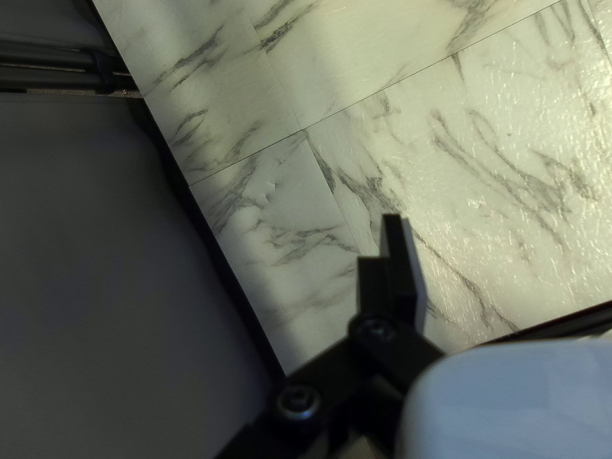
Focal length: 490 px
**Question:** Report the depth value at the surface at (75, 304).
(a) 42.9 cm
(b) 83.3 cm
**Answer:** a

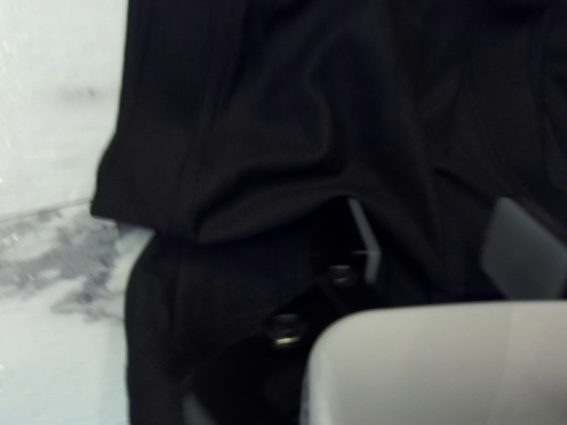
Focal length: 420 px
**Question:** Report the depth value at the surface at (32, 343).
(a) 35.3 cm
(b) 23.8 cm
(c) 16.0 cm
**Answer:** c

